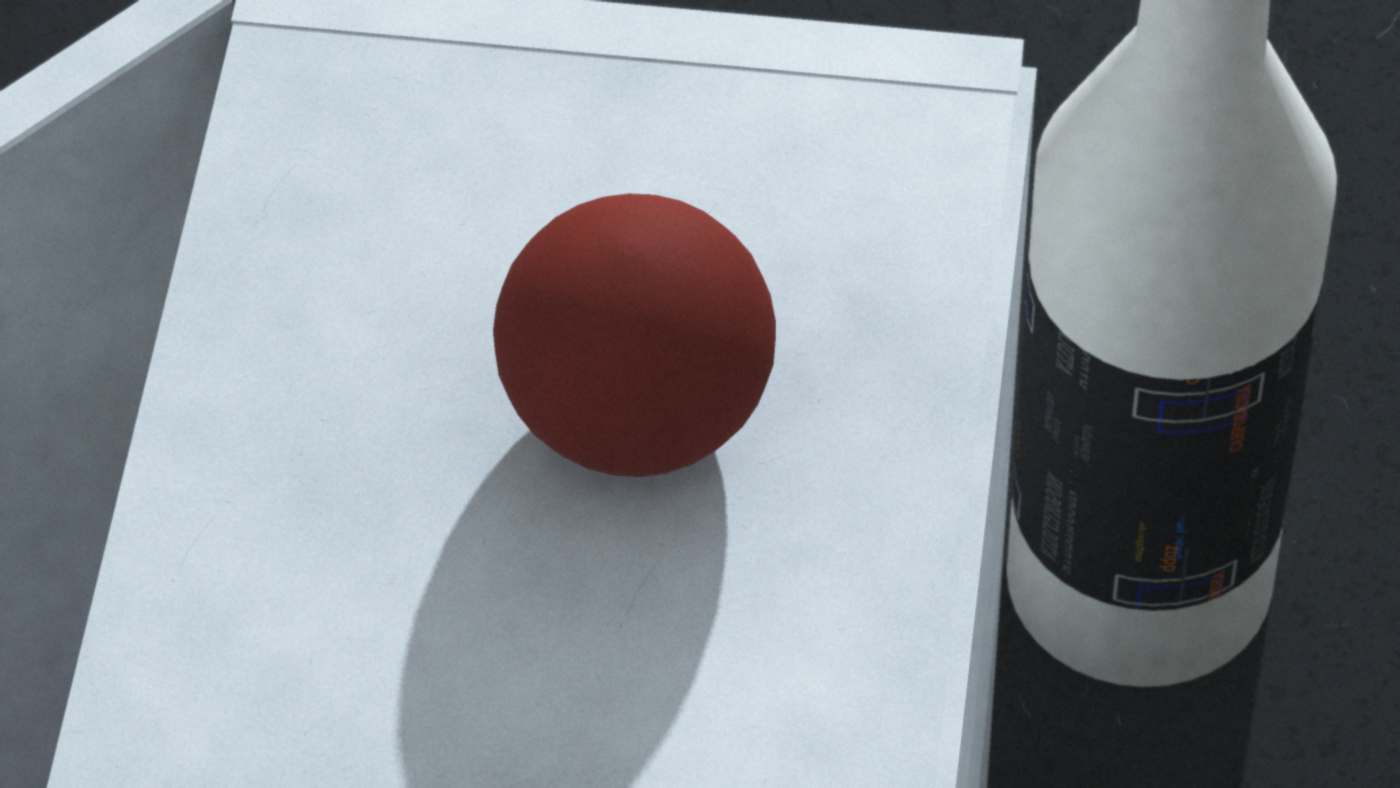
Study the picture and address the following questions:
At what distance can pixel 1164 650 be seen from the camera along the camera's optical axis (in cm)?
126.5

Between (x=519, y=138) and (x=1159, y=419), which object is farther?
(x=1159, y=419)

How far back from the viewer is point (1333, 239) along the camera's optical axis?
136.9 centimetres

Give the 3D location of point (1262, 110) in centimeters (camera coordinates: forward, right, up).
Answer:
(110.7, 13.7, 6.9)

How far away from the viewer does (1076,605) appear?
125.7cm

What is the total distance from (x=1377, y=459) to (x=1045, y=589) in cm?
12.2

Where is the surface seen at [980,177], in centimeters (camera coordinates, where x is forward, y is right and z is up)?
(96.9, 6.0, 4.6)

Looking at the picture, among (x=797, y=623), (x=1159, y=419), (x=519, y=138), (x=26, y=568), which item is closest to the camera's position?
(x=797, y=623)

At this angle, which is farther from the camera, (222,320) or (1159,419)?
(1159,419)

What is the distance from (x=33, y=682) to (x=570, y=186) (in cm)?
23.8

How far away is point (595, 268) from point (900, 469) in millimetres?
83

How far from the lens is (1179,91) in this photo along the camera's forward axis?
3.604 ft

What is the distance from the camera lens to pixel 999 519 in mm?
1059

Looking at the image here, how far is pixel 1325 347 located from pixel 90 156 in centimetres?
47.1

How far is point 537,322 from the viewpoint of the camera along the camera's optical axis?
0.891 metres

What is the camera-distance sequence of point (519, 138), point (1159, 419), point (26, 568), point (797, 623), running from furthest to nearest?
point (1159, 419) > point (26, 568) > point (519, 138) > point (797, 623)

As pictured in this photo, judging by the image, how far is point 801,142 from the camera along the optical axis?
0.976m

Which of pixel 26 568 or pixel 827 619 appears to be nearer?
pixel 827 619

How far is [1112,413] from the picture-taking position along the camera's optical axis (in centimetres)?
117.7

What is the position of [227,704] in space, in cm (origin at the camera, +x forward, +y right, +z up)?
(89.7, -9.3, -6.1)

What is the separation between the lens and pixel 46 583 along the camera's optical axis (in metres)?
1.102

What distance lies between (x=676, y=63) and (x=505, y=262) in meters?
0.064

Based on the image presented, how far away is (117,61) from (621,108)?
0.111 metres
